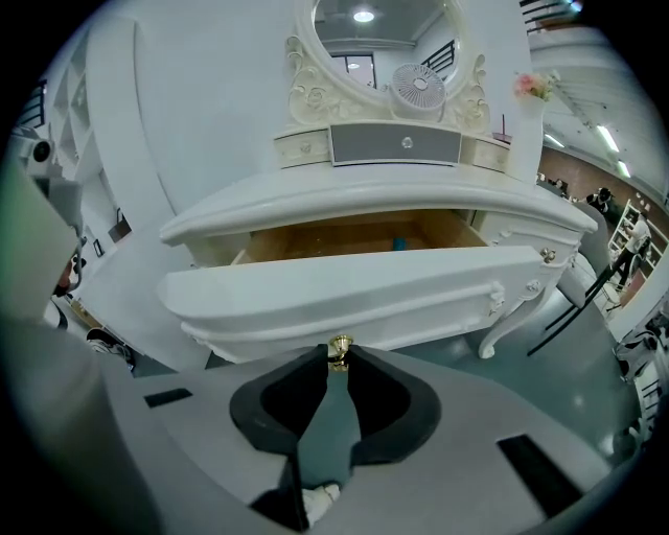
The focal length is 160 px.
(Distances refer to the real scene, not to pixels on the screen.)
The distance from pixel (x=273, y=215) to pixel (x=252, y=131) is 20.4 inches.
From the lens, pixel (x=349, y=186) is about 5.6 inches away.
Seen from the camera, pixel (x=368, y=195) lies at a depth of 5.5 inches.
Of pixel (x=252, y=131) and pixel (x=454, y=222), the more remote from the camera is pixel (x=252, y=131).
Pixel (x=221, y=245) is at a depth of 8.3 inches.
